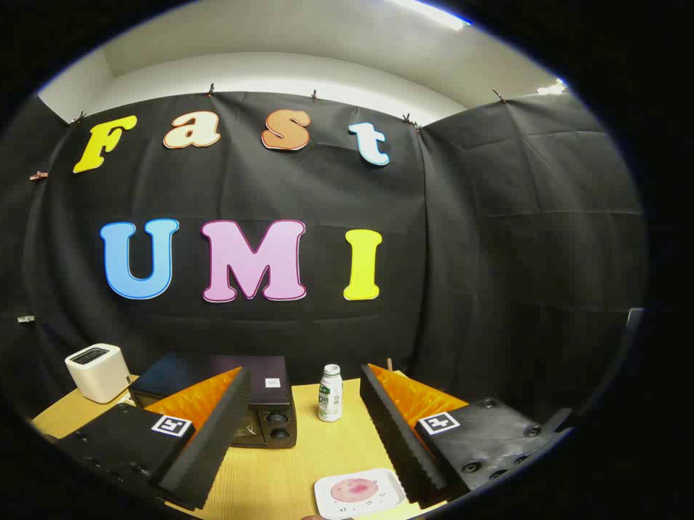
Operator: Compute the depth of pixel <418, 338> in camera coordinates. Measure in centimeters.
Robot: 106.4
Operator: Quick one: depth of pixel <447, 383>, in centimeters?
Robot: 89.5
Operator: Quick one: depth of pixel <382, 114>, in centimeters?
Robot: 106.6
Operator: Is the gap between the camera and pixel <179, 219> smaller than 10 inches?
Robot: No.
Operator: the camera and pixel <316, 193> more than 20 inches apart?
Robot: Yes.
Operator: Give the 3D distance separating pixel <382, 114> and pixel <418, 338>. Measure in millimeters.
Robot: 1352
